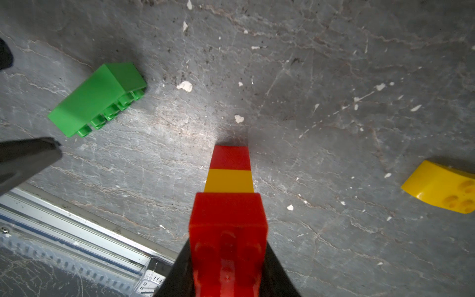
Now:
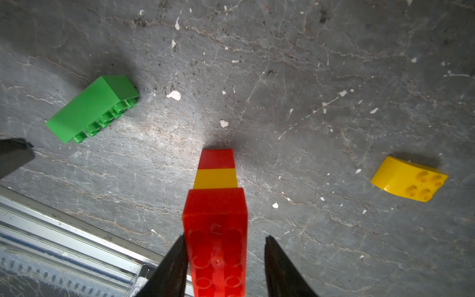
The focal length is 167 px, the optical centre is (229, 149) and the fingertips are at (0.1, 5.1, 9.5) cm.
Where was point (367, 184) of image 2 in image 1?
[396, 189]
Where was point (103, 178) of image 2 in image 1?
[111, 172]
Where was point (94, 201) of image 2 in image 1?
[102, 194]
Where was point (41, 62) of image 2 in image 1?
[42, 47]
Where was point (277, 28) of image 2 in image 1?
[308, 6]
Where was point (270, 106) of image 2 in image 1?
[292, 100]
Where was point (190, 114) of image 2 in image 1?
[202, 108]
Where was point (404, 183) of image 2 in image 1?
[443, 192]
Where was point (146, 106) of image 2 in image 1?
[154, 97]
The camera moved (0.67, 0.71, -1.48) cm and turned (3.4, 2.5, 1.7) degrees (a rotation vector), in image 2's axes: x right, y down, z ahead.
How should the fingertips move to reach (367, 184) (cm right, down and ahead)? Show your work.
Same point in image 1: (396, 189)
Lens distortion: small
With the camera's turn undone = (396, 189) rotated by (-3.4, -2.5, -1.7) degrees = (386, 193)
Disparity in x = 386 - 367 = 19 px
Pixels from centre = 386 - 229 = 157 px
Depth = (focal length * move right - pixels from centre * move ahead) / disparity = (167 * 0.67 - 157 * (-1.48)) / 19 = (111.89 - (-232.36)) / 19 = 344.25 / 19 = 18.1 cm
Right of the camera ≈ 15.2 cm
Down from the camera ≈ 3.5 cm
Offset = (right, down, depth) - fingertips = (15.2, 3.5, 18.1) - (0.1, 5.1, 9.5) = (15.1, -1.6, 8.6) cm
Is that point where the fingertips would close? no
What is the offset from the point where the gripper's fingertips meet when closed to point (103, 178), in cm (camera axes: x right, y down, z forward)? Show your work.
Same point in image 1: (111, 172)
Lens distortion: small
With the camera's turn undone = (111, 172) rotated by (-3.4, -2.5, -1.7) degrees = (99, 187)
Disparity in y = 187 - 178 = 9 px, too small to triangulate
Depth ≈ 18.4 cm
Right of the camera = (x - centre x) * depth / focal length = (103 - 229) * 18.4 / 167 = -13.9 cm
Down from the camera = (y - centre y) * depth / focal length = (178 - 149) * 18.4 / 167 = 3.2 cm
Offset = (right, down, depth) - fingertips = (-13.9, 3.2, 18.4) - (0.1, 5.1, 9.5) = (-14.0, -1.9, 8.9) cm
Is that point where the fingertips would close? no
